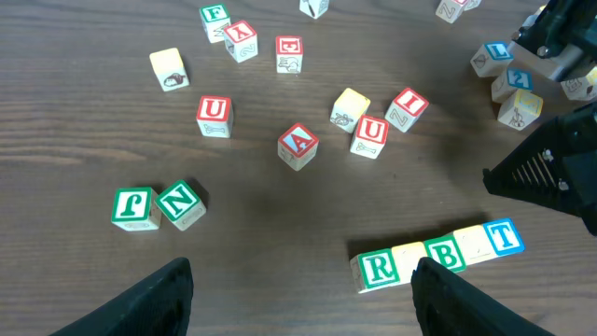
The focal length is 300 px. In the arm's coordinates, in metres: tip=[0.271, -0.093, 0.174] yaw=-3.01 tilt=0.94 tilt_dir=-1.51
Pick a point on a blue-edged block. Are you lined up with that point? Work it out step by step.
Blue-edged block: pixel (500, 229)
Going straight down, the gripper lands at: (277, 306)
Offset right in the picture: about 0.196 m
Offset up in the picture: about 0.065 m
Picture right, in the arm's axes = (cos(yaw), sin(yaw)) = (cos(-3.01), sin(-3.01)) = (-0.991, -0.131)
Picture up, in the arm's axes = (-sin(yaw), cos(yaw)) = (0.131, -0.991)
Move = offset right * picture right + offset up * picture up = 0.196 * (-0.991, -0.131) + 0.065 * (0.131, -0.991) = (-0.186, -0.090) m
Goal = tip + move = (0.271, -0.093) + (-0.186, -0.090) = (0.085, -0.183) m
Length of the move = sqrt((-0.186)^2 + (-0.090)^2) = 0.207 m
Lined up (within 0.02 m)? 0.207 >= 0.02, so no
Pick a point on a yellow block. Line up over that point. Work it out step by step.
Yellow block: pixel (166, 61)
Going straight down, the gripper lands at: (277, 306)
Offset right in the picture: about -0.131 m
Offset up in the picture: about 0.236 m
Picture right, in the arm's axes = (cos(yaw), sin(yaw)) = (cos(-3.01), sin(-3.01)) = (-0.991, -0.131)
Picture up, in the arm's axes = (-sin(yaw), cos(yaw)) = (0.131, -0.991)
Move = offset right * picture right + offset up * picture up = -0.131 * (-0.991, -0.131) + 0.236 * (0.131, -0.991) = (0.161, -0.217) m
Goal = tip + move = (0.271, -0.093) + (0.161, -0.217) = (0.432, -0.310) m
Length of the move = sqrt(0.161^2 + (-0.217)^2) = 0.270 m
Lined up already (within 0.02 m)? 0.270 >= 0.02, so no
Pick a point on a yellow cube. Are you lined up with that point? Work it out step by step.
Yellow cube: pixel (351, 105)
Going straight down, the gripper lands at: (277, 306)
Offset right in the picture: about 0.067 m
Offset up in the picture: about 0.191 m
Picture right, in the arm's axes = (cos(yaw), sin(yaw)) = (cos(-3.01), sin(-3.01)) = (-0.991, -0.131)
Picture up, in the arm's axes = (-sin(yaw), cos(yaw)) = (0.131, -0.991)
Move = offset right * picture right + offset up * picture up = 0.067 * (-0.991, -0.131) + 0.191 * (0.131, -0.991) = (-0.041, -0.198) m
Goal = tip + move = (0.271, -0.093) + (-0.041, -0.198) = (0.230, -0.291) m
Length of the move = sqrt((-0.041)^2 + (-0.198)^2) = 0.202 m
Lined up (within 0.02 m)? 0.202 >= 0.02, so no
